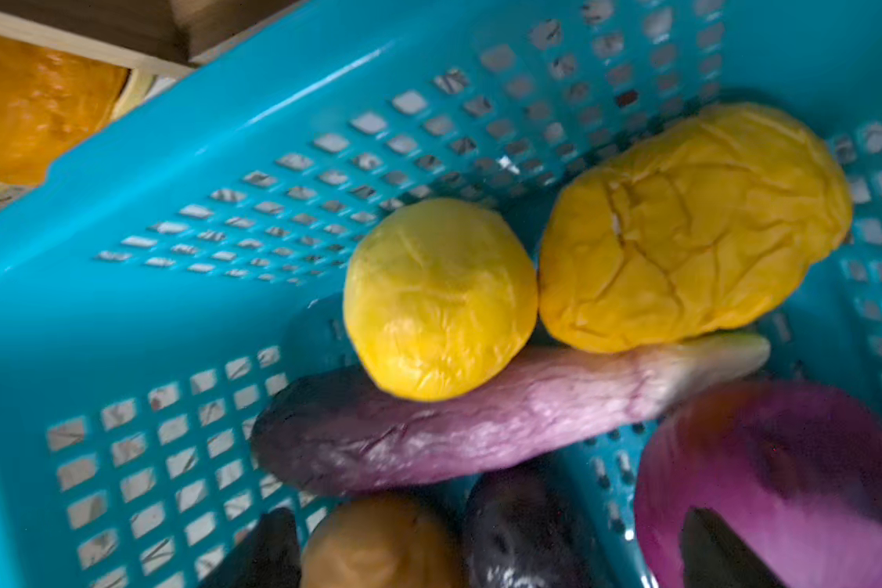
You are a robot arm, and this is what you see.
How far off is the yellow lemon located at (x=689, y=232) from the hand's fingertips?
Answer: 8.1 centimeters.
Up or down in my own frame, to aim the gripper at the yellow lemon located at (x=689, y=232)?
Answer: Up.
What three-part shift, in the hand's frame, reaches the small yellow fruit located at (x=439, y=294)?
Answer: Left 1.2 centimeters, up 1.3 centimeters and forward 5.5 centimeters.
